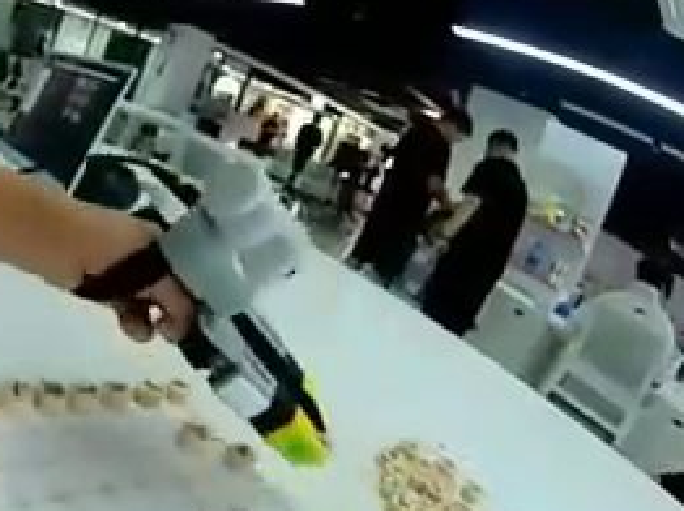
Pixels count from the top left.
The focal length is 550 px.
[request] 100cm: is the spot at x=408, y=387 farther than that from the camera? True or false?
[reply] false
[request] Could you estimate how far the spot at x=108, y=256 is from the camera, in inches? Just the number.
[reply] 12.3
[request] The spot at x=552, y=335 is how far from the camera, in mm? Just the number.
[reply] 3194
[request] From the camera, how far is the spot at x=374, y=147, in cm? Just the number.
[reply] 512.5
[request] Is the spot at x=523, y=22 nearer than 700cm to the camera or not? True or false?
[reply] true
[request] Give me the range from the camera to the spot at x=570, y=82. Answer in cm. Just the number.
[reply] 476.4
